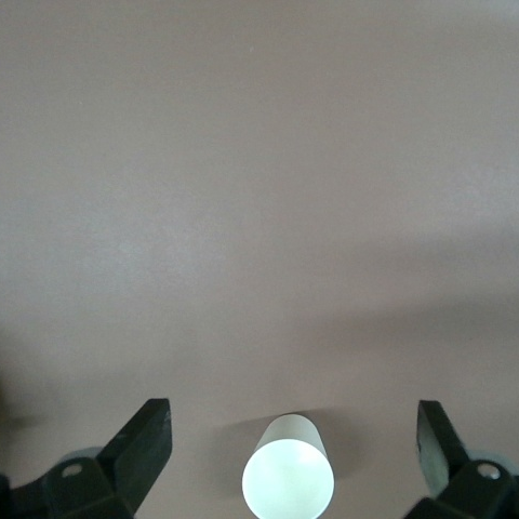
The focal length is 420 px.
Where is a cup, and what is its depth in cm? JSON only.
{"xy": [289, 475], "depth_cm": 34.7}
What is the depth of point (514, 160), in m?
0.440
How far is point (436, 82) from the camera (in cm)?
43.2
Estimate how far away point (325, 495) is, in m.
0.346
